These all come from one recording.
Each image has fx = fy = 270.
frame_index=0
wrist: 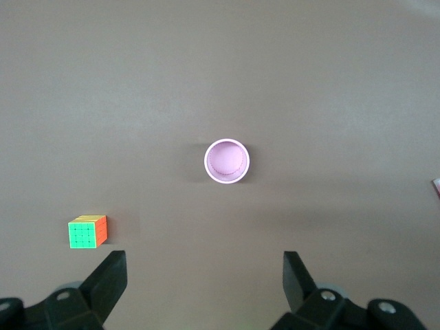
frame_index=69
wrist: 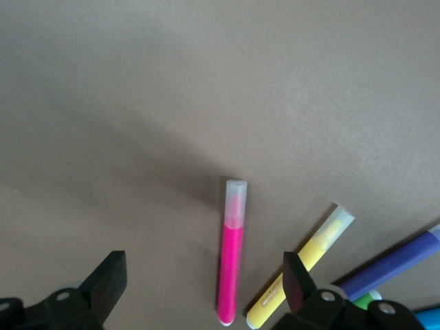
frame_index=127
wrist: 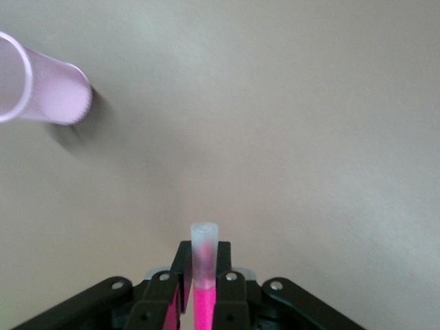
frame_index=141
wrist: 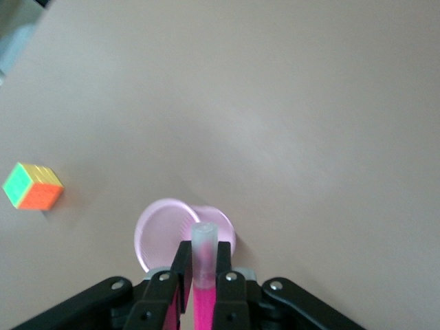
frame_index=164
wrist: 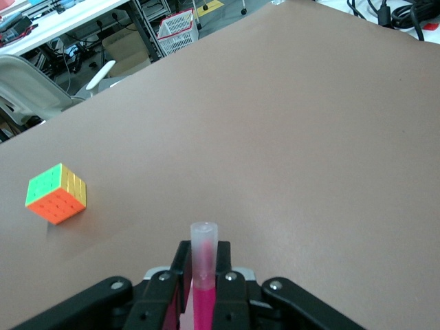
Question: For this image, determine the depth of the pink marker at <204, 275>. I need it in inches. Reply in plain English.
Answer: It's 5.6 inches away.

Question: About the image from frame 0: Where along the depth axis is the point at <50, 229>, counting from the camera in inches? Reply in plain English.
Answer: Approximately 25.4 inches.

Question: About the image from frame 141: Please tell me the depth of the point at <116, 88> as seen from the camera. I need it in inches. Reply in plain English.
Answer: The camera is 19.8 inches from the point at <116, 88>.

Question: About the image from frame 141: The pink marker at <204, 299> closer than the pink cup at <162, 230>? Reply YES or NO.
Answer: YES

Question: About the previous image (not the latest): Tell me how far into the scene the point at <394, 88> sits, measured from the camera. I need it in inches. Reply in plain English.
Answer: The camera is 12.4 inches from the point at <394, 88>.

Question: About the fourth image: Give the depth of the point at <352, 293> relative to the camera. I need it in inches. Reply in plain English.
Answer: Somewhere near 11.7 inches.

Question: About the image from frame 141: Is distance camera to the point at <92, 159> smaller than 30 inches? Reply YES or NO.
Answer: YES

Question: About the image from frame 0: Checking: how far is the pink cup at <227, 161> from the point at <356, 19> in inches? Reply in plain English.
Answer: They're about 16.9 inches apart.

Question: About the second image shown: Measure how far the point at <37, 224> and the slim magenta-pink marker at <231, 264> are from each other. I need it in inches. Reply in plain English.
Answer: I'd say 6.4 inches.

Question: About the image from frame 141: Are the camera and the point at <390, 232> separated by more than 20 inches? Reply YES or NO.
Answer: NO

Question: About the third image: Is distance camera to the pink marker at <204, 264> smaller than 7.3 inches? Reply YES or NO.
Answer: YES

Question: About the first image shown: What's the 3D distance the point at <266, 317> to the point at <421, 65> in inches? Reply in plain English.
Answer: About 27.7 inches, straight-line.

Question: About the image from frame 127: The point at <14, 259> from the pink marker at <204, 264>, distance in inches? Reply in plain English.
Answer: I'd say 16.0 inches.

